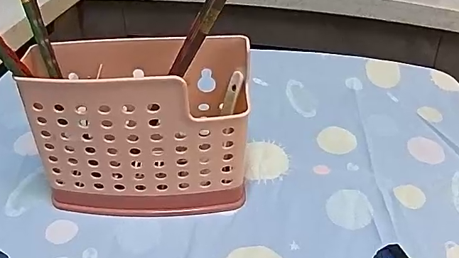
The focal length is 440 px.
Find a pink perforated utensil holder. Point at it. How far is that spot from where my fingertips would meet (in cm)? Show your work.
Where the fingertips would meet: pixel (196, 252), depth ≈ 12.9 cm
Pink perforated utensil holder: pixel (128, 138), depth ≈ 34.9 cm
Forward = object depth - fingertip depth = 34.9 - 12.9 = 22.0 cm
Right of the fingertips ≈ -5.2 cm
Down from the fingertips ≈ -3.0 cm
Total distance = sqrt(forward^2 + right^2 + down^2) = sqrt(22.0^2 + (-5.2)^2 + (-3.0)^2) = 22.8 cm
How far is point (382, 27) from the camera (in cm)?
69.5
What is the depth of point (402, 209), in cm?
38.5
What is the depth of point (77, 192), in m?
0.394
